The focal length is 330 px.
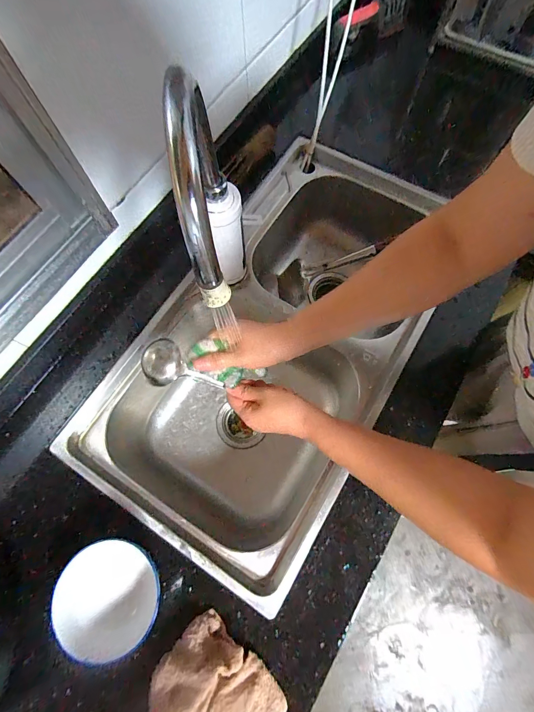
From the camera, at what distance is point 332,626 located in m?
0.420

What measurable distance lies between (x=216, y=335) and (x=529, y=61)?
2.946 ft

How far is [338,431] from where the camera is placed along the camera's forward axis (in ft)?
1.202

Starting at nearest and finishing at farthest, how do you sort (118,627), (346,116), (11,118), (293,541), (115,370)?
(11,118), (118,627), (293,541), (115,370), (346,116)

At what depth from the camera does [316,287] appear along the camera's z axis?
78.2 centimetres

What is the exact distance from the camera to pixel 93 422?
0.515 meters

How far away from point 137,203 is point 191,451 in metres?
0.462

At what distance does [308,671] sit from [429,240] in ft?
1.745

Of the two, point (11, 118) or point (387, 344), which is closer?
point (11, 118)

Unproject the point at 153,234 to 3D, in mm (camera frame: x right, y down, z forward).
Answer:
(-197, -209, 567)

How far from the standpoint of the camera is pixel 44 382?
0.518 m

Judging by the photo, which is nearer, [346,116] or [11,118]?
[11,118]

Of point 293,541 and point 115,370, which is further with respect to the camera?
point 115,370

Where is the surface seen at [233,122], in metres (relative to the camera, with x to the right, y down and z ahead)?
(-0.063, -0.438, 0.614)

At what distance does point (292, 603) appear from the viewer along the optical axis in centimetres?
42.6

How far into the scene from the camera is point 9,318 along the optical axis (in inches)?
17.12

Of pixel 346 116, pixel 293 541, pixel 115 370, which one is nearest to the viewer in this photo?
pixel 293 541

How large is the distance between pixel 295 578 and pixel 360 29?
42.88 inches

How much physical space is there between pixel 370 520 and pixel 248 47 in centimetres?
78.5

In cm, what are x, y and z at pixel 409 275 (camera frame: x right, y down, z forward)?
(16.5, -9.4, 37.9)

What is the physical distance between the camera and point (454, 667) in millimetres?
1003

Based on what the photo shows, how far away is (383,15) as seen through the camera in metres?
0.732

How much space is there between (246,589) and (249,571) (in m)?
0.020
